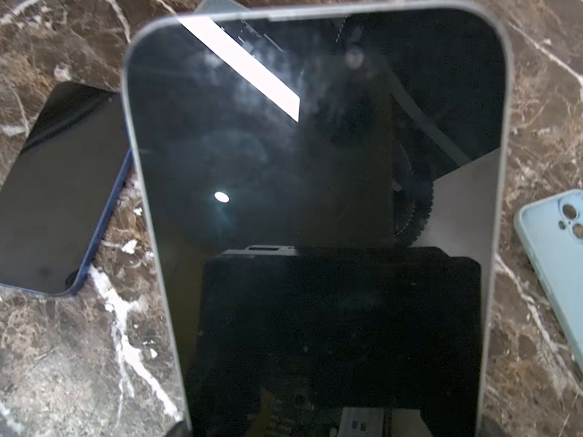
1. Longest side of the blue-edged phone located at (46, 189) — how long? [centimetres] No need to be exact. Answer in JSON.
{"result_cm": 15}
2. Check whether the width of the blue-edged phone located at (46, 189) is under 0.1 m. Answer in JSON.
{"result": true}
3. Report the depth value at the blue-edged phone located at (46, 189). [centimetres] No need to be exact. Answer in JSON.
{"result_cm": 25}
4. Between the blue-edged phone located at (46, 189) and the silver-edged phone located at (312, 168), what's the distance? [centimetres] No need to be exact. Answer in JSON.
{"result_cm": 26}
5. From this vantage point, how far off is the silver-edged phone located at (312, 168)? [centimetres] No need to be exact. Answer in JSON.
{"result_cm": 7}
